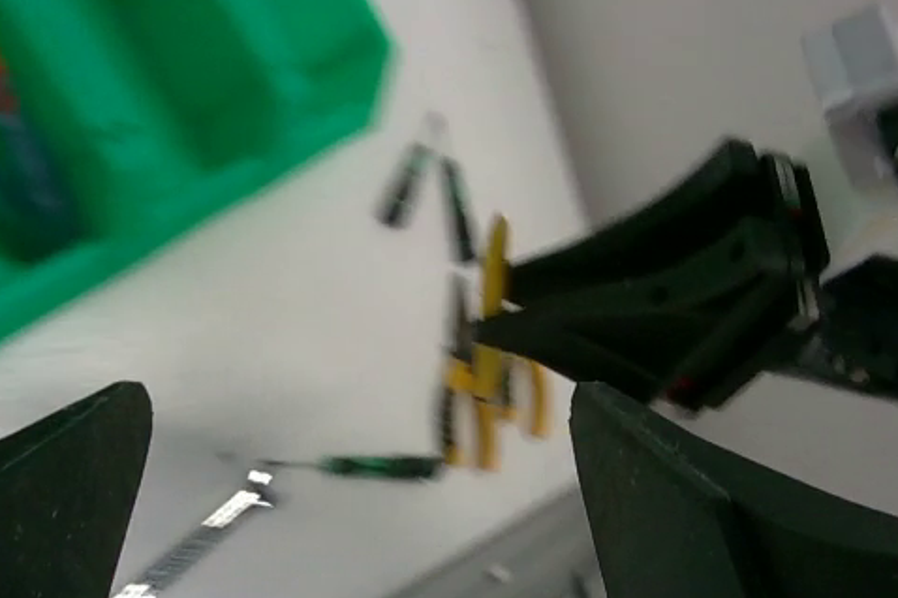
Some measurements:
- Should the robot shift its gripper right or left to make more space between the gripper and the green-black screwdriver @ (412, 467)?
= left
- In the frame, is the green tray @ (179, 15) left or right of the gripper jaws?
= left
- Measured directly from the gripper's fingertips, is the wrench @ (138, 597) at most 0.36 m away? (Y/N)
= Y
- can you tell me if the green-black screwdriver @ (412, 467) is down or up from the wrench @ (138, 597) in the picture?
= up
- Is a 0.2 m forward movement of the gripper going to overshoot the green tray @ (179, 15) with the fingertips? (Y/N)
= N
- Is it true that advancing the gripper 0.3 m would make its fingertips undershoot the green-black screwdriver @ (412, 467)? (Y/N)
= N
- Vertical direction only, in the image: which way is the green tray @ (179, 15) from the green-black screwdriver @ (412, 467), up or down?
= up
